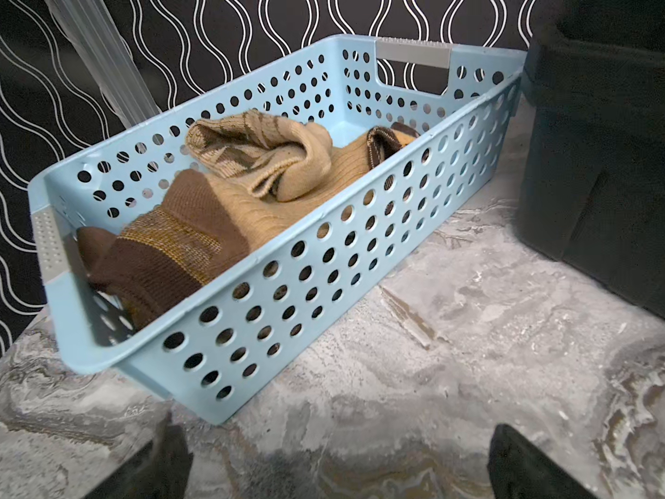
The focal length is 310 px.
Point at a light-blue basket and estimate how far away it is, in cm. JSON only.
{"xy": [207, 364], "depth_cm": 13.3}
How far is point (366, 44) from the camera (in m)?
0.295
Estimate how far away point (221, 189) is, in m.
0.149
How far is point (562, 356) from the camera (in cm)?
16.0
